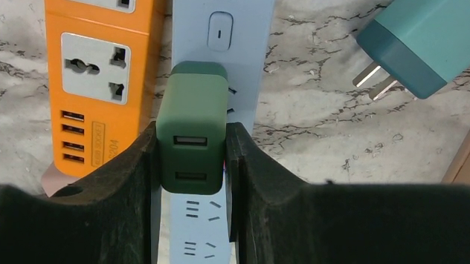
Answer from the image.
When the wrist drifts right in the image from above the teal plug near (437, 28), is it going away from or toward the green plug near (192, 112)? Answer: away from
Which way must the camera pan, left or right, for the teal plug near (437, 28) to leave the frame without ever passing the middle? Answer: left
